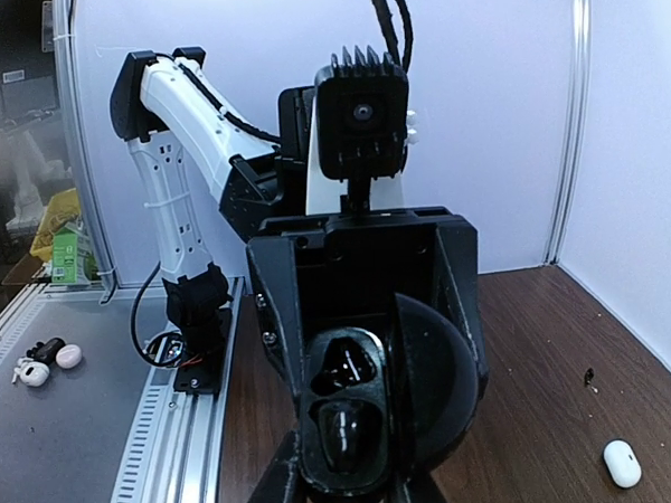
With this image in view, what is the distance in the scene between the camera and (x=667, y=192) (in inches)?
18.62

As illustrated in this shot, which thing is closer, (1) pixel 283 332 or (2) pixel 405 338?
(2) pixel 405 338

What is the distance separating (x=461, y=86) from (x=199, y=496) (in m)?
0.761

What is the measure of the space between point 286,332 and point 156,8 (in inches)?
25.59

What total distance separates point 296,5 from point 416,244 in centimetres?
56.2

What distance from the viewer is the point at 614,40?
523mm

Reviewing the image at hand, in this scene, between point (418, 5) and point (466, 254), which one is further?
point (418, 5)

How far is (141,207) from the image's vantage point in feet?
2.194

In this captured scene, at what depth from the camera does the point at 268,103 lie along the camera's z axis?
0.617 m

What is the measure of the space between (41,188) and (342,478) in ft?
4.557

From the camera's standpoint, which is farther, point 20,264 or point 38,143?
point 20,264

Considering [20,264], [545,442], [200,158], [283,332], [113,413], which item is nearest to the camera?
[283,332]

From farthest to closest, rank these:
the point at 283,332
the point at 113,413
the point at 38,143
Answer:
the point at 38,143
the point at 113,413
the point at 283,332

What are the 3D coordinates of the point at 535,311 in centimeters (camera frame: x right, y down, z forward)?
(36.9, 11.2, 63.1)

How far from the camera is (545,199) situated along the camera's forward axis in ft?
2.551

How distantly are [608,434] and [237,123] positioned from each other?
0.580 m

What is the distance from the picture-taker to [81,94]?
1.807 feet

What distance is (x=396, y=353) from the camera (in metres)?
0.088

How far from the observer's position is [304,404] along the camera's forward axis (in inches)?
3.23

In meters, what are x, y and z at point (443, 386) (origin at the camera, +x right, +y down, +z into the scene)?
(0.023, 0.029, 0.076)

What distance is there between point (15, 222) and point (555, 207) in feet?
5.406

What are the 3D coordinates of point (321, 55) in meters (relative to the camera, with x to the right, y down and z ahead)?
(-0.024, -0.336, 0.592)

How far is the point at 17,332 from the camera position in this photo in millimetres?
569
